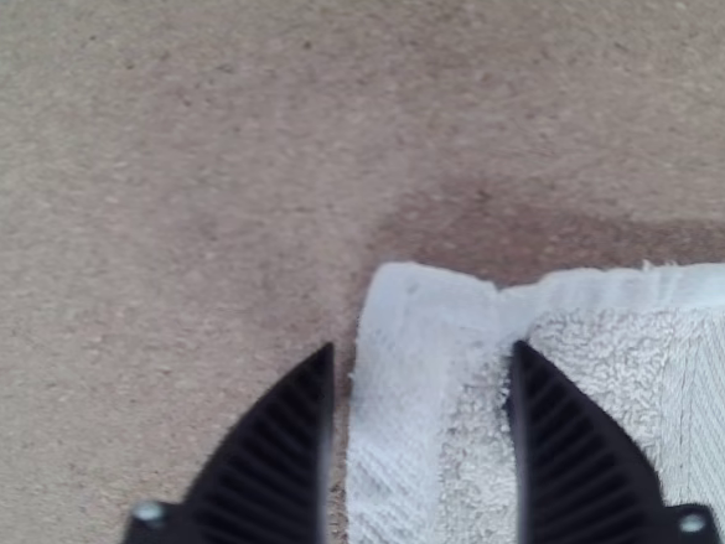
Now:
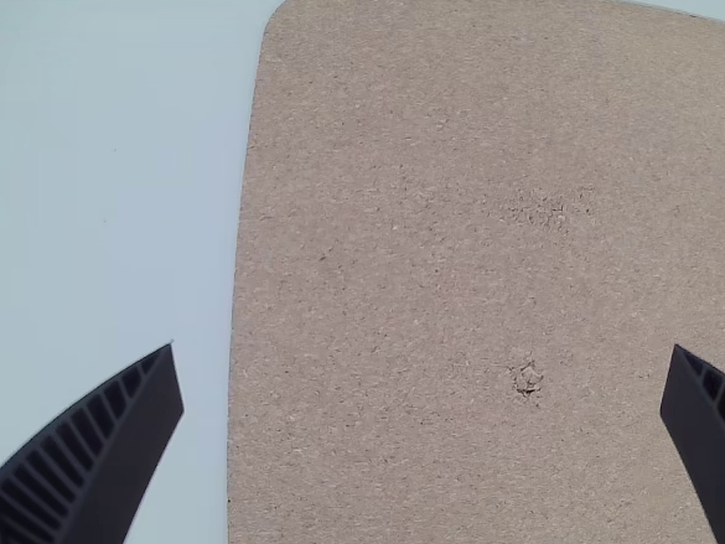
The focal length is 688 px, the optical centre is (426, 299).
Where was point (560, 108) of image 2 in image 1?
[351, 250]
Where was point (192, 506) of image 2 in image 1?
out of view
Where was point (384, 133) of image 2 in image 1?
[19, 379]
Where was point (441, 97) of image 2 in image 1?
[84, 281]
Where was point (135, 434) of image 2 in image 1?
on the gripper
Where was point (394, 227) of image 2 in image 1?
out of view
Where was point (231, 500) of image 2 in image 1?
out of view
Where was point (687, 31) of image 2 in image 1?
out of view
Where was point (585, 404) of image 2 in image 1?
out of view
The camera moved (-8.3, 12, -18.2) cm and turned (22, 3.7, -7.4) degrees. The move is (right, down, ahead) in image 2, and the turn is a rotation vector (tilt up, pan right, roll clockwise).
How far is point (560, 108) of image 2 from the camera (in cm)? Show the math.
Same point in image 1: (351, 250)
Lens distortion: too large to triangulate
Estimated depth ≈ 29.4 cm
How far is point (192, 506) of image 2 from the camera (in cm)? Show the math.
Same point in image 1: out of view, so can't triangulate
Estimated depth ≈ 25.7 cm
